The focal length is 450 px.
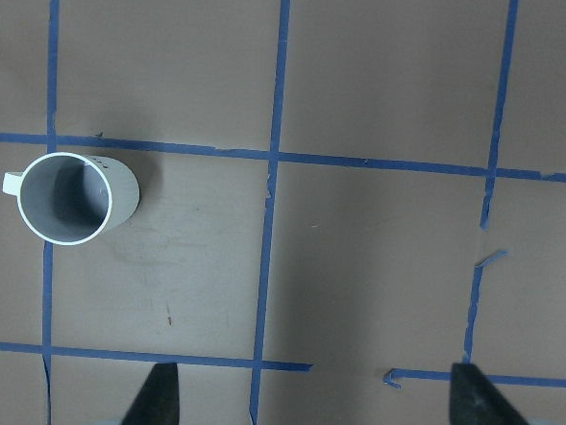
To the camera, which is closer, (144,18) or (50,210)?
(50,210)

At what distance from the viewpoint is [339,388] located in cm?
51.0

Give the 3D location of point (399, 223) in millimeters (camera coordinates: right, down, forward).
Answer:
(128, 12, 491)

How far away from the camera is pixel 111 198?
38.9 cm

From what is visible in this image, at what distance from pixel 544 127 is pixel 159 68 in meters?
0.417

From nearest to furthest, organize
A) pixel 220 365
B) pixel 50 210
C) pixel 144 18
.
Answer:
pixel 50 210, pixel 144 18, pixel 220 365

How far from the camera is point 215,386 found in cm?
50.6

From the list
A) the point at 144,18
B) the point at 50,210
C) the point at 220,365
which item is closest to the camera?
the point at 50,210

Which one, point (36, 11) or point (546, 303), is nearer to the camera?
point (36, 11)

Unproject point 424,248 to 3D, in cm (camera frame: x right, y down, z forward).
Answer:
(15.6, 4.0, 49.5)

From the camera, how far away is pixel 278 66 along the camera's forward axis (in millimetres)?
469

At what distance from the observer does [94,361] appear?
1.636 feet

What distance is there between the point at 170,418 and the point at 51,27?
461 millimetres

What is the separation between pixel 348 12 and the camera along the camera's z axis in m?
0.465

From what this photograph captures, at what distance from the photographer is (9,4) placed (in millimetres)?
454

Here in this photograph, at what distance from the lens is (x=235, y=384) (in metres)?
0.506

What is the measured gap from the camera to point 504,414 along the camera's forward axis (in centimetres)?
11.4

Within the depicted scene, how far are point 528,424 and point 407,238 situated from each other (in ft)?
1.274

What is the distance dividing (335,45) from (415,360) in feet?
1.175

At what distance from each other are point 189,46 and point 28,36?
0.168m

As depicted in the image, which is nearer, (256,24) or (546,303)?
(256,24)

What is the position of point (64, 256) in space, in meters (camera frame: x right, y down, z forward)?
(-0.239, 0.048, 0.485)

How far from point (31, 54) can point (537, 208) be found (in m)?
0.567
